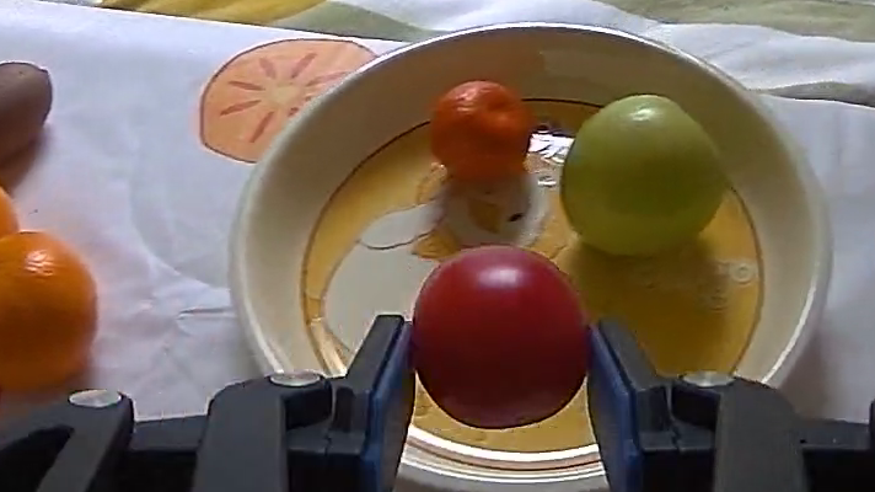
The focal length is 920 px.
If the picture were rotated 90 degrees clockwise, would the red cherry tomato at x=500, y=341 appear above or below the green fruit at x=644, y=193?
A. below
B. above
B

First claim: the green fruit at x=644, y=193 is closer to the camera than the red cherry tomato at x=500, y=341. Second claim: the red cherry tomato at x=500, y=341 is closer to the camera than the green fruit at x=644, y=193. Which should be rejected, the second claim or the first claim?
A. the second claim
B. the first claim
B

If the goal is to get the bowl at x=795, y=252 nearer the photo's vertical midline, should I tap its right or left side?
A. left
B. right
B

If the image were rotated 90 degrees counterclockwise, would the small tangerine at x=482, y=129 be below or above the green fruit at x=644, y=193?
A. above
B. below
B

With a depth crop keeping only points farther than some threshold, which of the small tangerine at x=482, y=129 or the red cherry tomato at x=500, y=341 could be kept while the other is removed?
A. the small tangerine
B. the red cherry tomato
A

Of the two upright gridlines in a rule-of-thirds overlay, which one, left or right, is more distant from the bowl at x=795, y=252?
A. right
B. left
B

